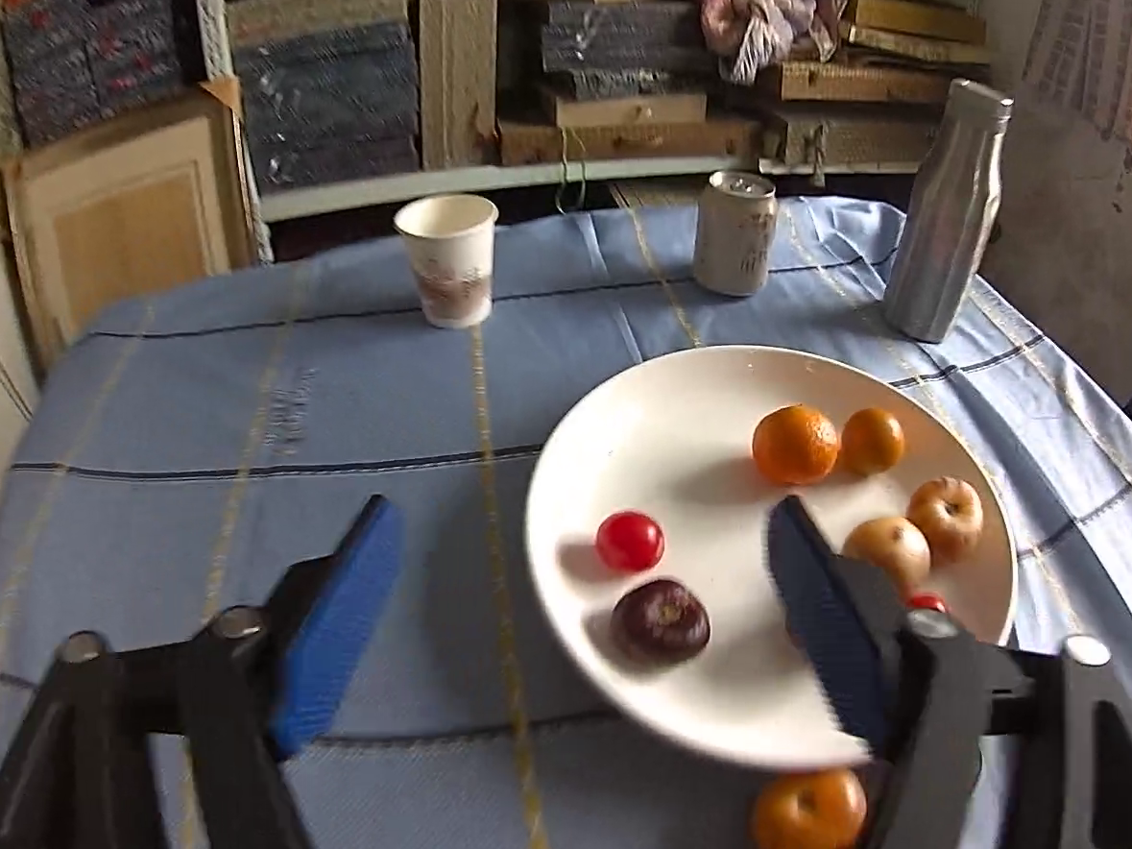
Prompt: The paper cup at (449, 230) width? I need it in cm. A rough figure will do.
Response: About 6 cm across.

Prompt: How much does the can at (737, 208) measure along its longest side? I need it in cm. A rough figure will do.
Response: Best guess, 10 cm.

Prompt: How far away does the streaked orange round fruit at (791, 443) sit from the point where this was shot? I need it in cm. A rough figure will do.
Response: Estimated at 30 cm.

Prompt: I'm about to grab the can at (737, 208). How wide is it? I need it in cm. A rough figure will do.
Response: I'd estimate 6 cm.

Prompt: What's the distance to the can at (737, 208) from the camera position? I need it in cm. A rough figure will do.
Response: The can at (737, 208) sits about 43 cm away.

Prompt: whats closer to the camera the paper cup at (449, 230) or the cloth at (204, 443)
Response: It's the cloth.

